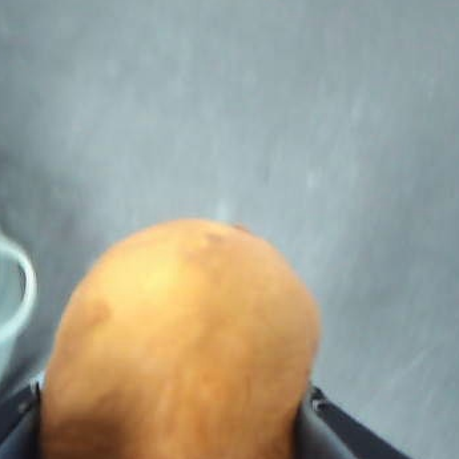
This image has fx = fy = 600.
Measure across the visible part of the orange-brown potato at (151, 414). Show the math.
True size: about 4.6 cm
Edges: (43, 397), (290, 437)
Size in the image = sqrt((290 - 43)^2 + (437 - 397)^2) = 250 px
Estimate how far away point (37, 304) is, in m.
0.488
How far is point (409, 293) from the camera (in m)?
0.488
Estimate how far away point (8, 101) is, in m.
0.548
